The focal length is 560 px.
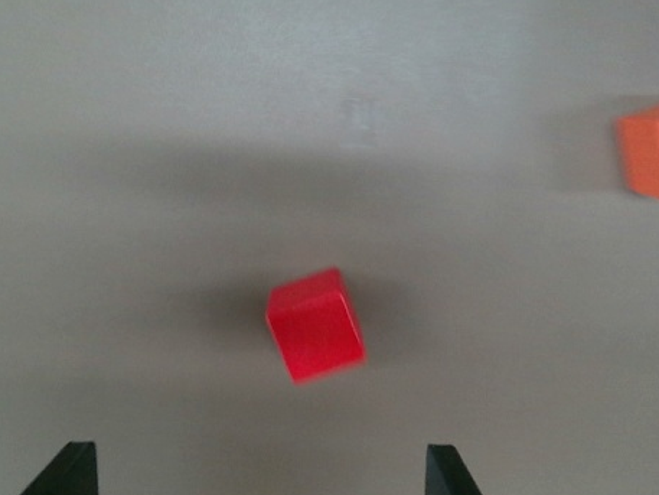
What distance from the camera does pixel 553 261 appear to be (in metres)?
0.377

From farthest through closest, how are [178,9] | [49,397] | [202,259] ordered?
[49,397] → [202,259] → [178,9]

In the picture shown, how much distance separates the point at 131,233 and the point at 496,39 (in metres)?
0.256

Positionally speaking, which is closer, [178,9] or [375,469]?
[178,9]

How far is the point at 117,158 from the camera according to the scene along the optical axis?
34.4 cm

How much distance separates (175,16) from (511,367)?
1.044 ft

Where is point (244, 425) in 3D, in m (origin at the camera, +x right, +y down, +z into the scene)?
(-0.062, 0.128, 0.401)

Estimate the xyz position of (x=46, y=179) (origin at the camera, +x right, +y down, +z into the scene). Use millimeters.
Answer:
(-180, -43, 346)

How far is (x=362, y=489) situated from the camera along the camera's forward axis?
42.1cm

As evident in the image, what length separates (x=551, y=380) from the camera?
402mm

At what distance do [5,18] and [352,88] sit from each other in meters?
0.211

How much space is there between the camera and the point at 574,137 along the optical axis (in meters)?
0.355

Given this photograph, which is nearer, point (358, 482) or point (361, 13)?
point (361, 13)

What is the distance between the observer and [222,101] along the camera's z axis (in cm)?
33.8

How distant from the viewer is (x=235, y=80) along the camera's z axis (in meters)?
0.335

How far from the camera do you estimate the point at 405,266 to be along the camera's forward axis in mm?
373

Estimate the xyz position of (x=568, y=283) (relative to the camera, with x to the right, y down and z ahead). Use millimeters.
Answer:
(160, 24, 382)

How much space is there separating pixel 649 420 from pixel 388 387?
19.2 centimetres

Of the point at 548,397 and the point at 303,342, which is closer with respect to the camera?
the point at 303,342

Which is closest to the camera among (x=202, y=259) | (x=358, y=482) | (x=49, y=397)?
(x=202, y=259)

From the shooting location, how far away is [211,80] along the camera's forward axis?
13.16 inches

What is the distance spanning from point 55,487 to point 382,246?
0.888 ft

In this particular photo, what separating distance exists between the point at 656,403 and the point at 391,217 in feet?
0.785
